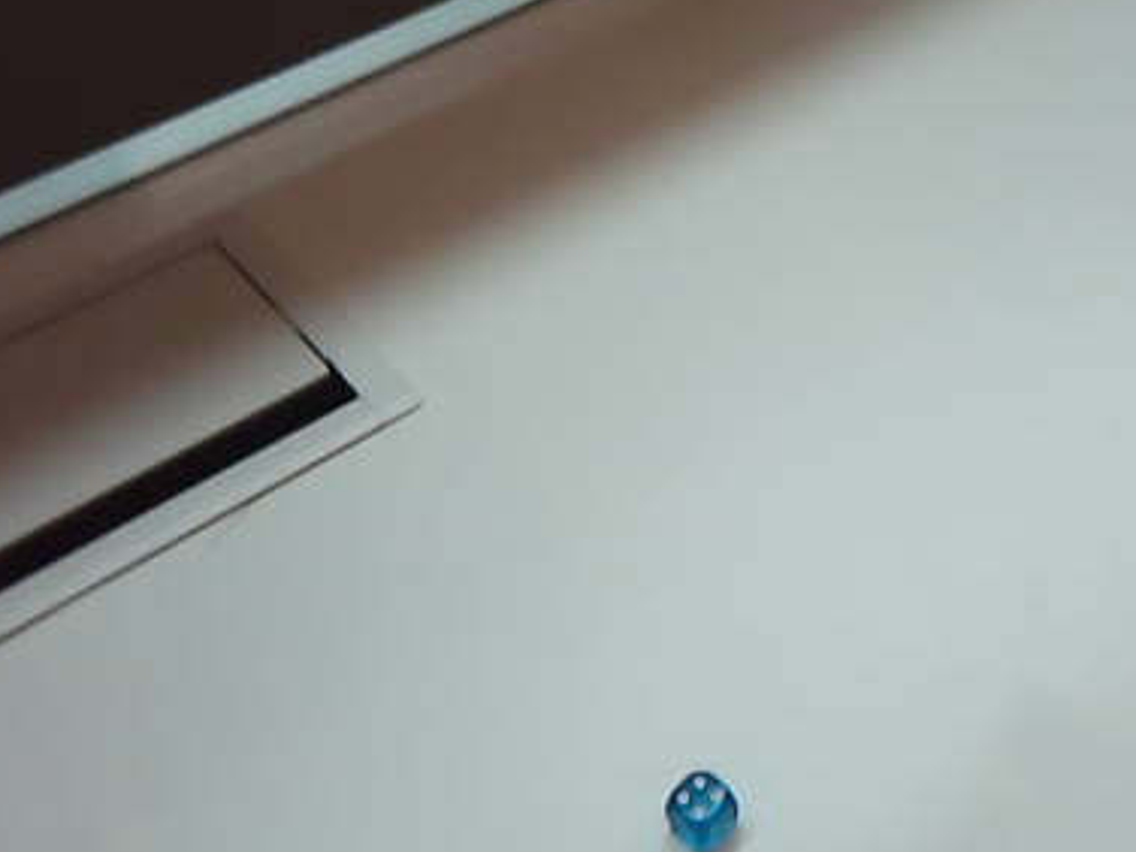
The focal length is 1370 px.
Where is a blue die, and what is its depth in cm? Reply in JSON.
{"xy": [705, 811], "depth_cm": 28.4}
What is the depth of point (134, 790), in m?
0.307
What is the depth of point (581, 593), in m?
0.337
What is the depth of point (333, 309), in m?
0.411
